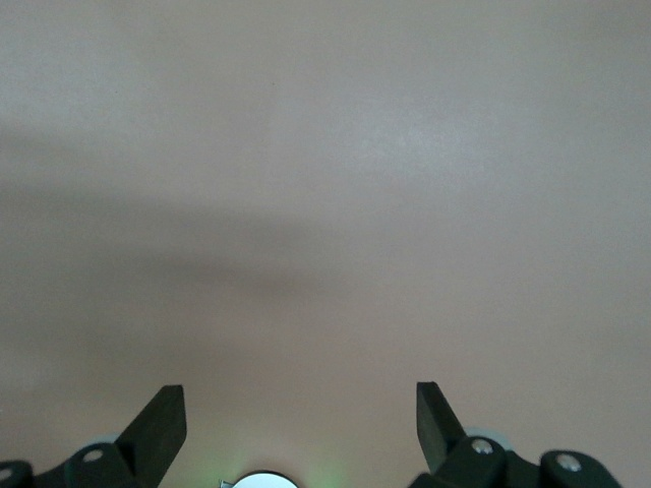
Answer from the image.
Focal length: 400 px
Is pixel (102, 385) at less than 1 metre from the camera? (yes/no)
yes

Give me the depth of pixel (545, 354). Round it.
Close to 0.66 metres.

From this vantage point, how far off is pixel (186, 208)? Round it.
Close to 0.63 metres.

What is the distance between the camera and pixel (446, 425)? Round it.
0.12 metres from the camera.

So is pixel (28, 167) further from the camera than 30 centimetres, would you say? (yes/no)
yes

